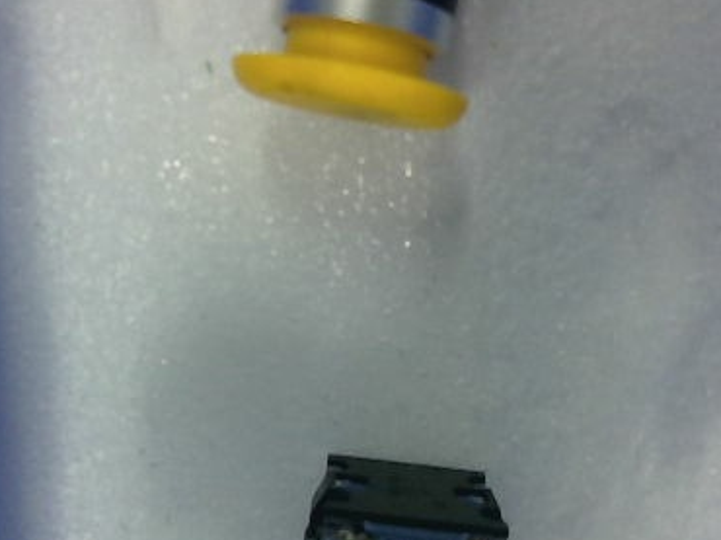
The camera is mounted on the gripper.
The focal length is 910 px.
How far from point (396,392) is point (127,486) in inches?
2.5 inches or so.
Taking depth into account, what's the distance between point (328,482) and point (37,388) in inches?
Roughly 2.7 inches.
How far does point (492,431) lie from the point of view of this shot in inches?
Close to 7.7 inches.
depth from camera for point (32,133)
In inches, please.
Maybe 7.4 inches.
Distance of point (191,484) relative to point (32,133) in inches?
Looks like 3.3 inches.
